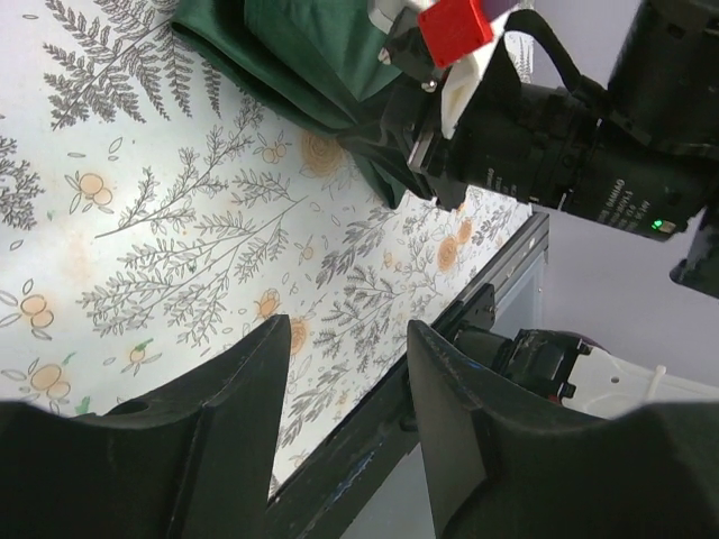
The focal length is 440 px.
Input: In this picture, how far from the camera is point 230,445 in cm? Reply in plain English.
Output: It's about 8.0 centimeters away.
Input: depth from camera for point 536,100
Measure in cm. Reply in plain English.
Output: That's 20.6 centimeters.
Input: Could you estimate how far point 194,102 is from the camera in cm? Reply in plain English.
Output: It's roughly 23.4 centimeters from the lens.
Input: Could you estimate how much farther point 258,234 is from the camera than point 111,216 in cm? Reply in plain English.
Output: By about 7.0 centimeters.
